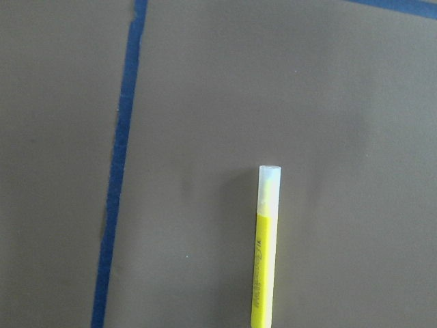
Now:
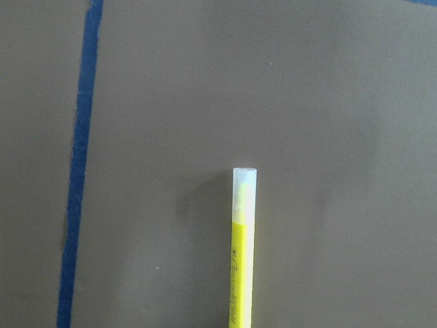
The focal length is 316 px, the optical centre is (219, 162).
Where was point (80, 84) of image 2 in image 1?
[122, 88]
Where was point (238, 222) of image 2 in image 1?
[263, 215]
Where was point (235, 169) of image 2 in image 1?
[261, 167]
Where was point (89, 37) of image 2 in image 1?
[132, 45]
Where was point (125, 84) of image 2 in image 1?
[164, 88]
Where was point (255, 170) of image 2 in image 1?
[279, 168]
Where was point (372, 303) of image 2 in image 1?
[380, 290]
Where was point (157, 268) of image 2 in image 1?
[187, 256]
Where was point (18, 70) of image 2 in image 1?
[66, 74]
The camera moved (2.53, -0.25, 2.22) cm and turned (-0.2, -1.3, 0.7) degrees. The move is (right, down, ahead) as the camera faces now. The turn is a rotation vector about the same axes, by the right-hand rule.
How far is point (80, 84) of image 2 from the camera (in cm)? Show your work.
In image 1: (122, 88)
Lens distortion: small
Without the rotation = (122, 88) rotated by (0.2, 1.3, -0.7) degrees = (129, 88)
Shift in x = 129 - 80 = 49 px
Pixels from centre = 129 - 219 = -90 px
Depth = (focal length * move right - pixels from centre * move ahead) / shift = (316 * 2.53 - (-90) * 2.22) / 49 = (799.48 - (-199.8)) / 49 = 999.28 / 49 = 20.4 cm
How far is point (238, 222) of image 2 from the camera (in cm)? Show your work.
In image 1: (263, 215)
Lens distortion: small
Without the rotation = (263, 215) rotated by (0.2, 1.3, -0.7) degrees = (271, 213)
Shift in x = 271 - 238 = 33 px
Pixels from centre = 271 - 219 = 52 px
Depth = (focal length * move right - pixels from centre * move ahead) / shift = (316 * 2.53 - 52 * 2.22) / 33 = (799.48 - 115.44) / 33 = 684.04 / 33 = 20.7 cm
